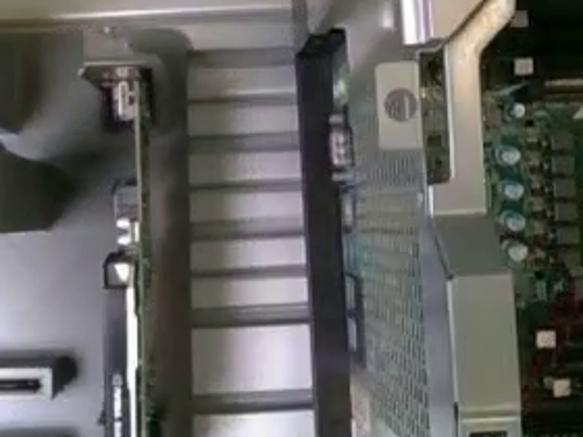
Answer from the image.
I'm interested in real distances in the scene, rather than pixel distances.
Q: For the log: distance between the spot at pixel x=61, y=323 and the spot at pixel x=536, y=354?
A: The spot at pixel x=61, y=323 and the spot at pixel x=536, y=354 are 209 mm apart.
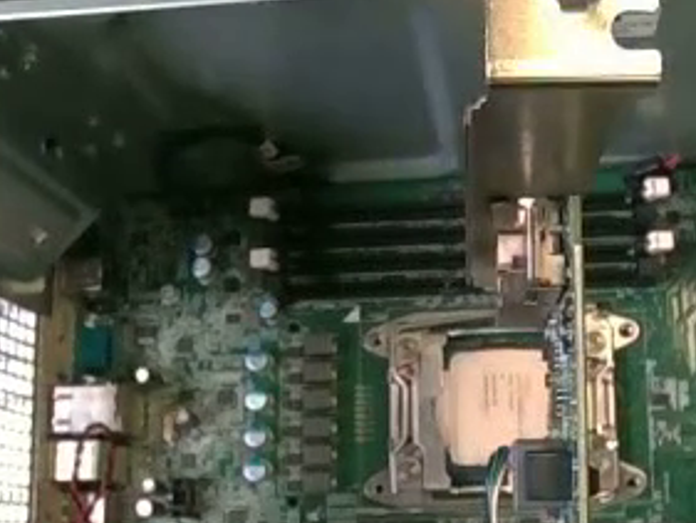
Q: For the log: distance between the spot at pixel x=516, y=377 and the spot at pixel x=28, y=97?
A: The spot at pixel x=516, y=377 and the spot at pixel x=28, y=97 are 185 mm apart.
